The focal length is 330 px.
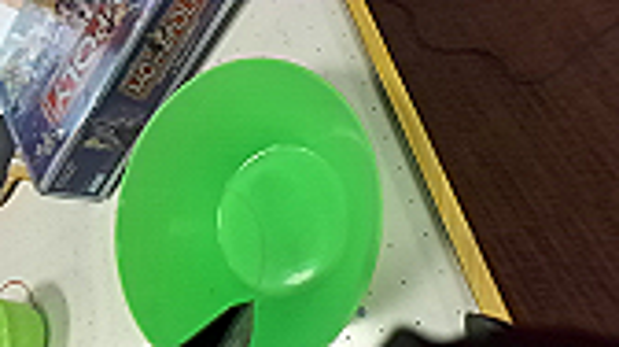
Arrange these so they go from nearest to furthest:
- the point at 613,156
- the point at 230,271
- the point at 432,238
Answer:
the point at 432,238 → the point at 230,271 → the point at 613,156

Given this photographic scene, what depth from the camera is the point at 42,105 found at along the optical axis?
0.36 meters

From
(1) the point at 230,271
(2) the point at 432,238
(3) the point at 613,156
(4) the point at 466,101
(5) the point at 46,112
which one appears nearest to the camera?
(2) the point at 432,238

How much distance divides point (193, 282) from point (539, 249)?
0.82m

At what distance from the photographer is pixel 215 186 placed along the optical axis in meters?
0.28

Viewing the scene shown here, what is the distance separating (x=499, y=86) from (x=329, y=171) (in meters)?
0.82

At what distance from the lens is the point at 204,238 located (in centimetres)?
27.8

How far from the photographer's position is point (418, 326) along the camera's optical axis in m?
0.21

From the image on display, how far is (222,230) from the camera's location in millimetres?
283

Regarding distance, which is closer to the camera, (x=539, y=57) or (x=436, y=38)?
(x=539, y=57)

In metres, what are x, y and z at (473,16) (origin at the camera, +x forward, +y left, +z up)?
(0.933, -0.462, 0.440)

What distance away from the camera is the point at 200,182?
0.915ft

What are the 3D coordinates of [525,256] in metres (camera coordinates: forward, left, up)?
(0.787, -0.512, -0.197)

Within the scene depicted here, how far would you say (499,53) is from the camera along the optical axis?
887 mm

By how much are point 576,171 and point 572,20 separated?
0.38 metres

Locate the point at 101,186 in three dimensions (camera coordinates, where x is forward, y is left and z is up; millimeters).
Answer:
(362, 226, -14)

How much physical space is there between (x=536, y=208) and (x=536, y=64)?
36.6cm

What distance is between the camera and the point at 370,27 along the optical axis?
243mm

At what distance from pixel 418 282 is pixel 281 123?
14.6cm

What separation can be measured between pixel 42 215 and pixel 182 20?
0.31m

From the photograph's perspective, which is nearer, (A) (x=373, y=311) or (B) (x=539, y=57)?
(A) (x=373, y=311)

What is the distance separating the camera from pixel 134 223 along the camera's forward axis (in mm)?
245

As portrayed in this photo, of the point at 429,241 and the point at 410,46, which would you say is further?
the point at 410,46
